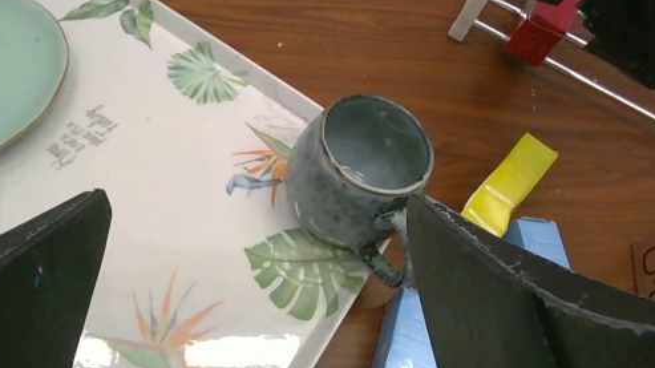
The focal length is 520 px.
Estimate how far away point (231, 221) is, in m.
0.38
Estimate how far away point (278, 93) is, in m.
0.46
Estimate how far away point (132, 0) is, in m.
0.49
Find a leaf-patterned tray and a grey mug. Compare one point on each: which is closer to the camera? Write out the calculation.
Leaf-patterned tray: pixel (218, 306), depth ≈ 34.1 cm
Grey mug: pixel (363, 156), depth ≈ 40.1 cm
Depths: 34.1 < 40.1
Answer: leaf-patterned tray
